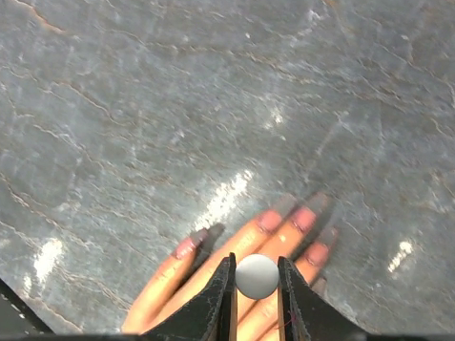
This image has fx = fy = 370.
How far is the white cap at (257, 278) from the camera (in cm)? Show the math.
True span ~ 1.6 cm
Edges: (257, 254), (257, 300)
Span in the image = 300 - 254 = 46 px
Distance from the camera = focal length * true span / span in the image = 370 * 1.6 / 46 = 12.9 cm
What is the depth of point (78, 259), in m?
0.266
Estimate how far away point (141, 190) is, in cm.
24.6
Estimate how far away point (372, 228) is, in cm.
20.9
